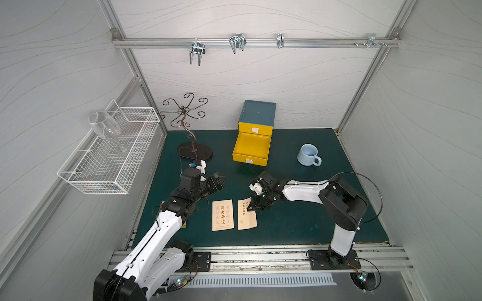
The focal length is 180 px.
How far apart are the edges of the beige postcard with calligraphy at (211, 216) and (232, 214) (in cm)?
9.8
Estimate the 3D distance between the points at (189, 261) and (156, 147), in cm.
75.9
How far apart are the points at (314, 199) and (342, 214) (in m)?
0.09
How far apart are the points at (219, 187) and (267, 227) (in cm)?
32.2
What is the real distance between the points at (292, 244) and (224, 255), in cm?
29.8
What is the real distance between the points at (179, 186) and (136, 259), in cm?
22.1
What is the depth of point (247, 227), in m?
0.83
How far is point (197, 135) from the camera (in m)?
1.01
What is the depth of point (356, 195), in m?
0.52
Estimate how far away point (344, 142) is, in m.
1.25
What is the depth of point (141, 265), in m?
0.42
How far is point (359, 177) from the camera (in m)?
1.08
